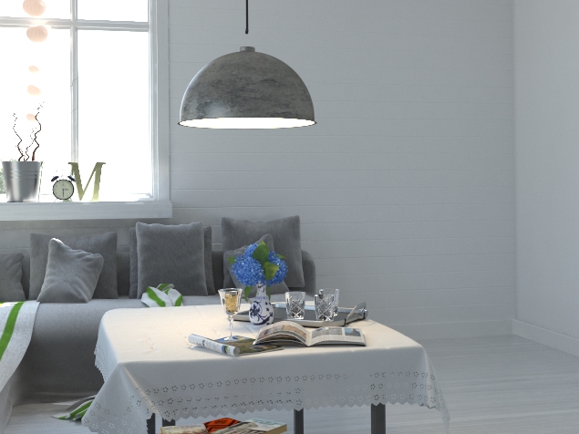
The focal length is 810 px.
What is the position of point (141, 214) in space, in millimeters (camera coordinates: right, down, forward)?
(-1134, -19, 6217)

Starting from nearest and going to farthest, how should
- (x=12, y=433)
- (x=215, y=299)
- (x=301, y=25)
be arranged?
(x=12, y=433) < (x=215, y=299) < (x=301, y=25)

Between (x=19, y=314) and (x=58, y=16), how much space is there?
2504 millimetres

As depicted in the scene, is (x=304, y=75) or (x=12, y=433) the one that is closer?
(x=12, y=433)

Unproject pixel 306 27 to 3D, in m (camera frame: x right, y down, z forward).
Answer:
(0.15, -1.59, 6.75)

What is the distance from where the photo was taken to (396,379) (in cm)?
299

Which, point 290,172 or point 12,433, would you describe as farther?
point 290,172

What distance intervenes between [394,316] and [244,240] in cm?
163

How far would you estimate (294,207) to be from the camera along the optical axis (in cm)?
678

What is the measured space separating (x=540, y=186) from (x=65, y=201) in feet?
12.7

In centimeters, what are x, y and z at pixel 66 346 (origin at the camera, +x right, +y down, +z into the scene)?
(-139, 80, 506)

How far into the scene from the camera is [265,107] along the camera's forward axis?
3.20 metres

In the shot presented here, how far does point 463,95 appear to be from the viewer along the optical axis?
23.2 feet

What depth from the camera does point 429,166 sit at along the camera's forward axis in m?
7.03

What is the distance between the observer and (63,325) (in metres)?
5.13

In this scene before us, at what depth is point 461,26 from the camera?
278 inches

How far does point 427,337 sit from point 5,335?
3630mm

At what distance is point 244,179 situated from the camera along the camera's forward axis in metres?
6.68

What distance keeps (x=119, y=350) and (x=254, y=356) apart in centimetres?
53

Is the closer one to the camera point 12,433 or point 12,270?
point 12,433

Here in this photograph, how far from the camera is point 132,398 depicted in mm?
2735

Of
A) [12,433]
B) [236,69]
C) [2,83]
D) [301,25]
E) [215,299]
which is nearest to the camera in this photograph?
[236,69]

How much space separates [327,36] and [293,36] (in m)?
0.30
